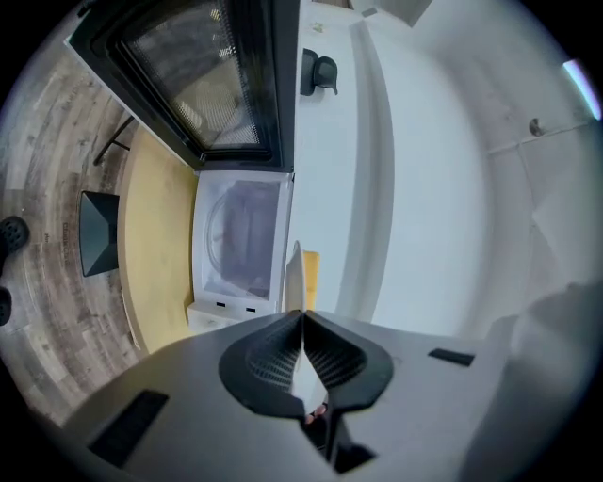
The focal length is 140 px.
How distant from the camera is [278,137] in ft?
0.603

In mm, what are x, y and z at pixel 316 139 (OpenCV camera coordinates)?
(90, -603, 742)

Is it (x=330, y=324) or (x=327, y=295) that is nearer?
(x=330, y=324)

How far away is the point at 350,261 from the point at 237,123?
0.817 metres

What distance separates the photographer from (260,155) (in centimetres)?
23.9

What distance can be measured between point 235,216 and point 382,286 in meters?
0.763

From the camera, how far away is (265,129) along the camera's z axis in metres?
0.172

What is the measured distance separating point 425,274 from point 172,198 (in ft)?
3.899

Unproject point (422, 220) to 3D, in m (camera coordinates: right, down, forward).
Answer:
(0.708, -0.116, 0.677)

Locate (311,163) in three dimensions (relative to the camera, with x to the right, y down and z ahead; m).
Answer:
(0.059, -0.442, 0.752)

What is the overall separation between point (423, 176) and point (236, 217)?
3.359 ft

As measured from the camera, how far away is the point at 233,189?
390 millimetres

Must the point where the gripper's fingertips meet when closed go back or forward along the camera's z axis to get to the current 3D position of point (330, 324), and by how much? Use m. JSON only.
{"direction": "back", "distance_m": 0.030}

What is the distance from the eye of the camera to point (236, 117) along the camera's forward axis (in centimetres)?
15.1

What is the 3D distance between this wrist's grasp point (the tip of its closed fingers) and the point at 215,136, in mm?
291

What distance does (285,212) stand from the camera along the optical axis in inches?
11.86

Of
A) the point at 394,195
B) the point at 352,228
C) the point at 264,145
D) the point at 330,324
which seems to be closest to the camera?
the point at 330,324

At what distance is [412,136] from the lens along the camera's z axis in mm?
639

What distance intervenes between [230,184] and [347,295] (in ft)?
2.771

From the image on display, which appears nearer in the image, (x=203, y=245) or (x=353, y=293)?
(x=203, y=245)

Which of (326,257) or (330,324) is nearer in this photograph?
(330,324)

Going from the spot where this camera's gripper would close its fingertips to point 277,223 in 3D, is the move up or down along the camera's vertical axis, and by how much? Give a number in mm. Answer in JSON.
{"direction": "up", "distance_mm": 90}

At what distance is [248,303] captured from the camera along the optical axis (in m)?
0.310

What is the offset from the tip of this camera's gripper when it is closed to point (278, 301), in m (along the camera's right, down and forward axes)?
(-0.060, 0.089, 0.203)

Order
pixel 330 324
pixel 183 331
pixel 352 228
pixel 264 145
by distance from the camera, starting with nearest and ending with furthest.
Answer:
pixel 330 324 → pixel 264 145 → pixel 183 331 → pixel 352 228

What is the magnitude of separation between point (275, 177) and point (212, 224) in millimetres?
209

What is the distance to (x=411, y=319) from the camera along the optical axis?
72.2 centimetres
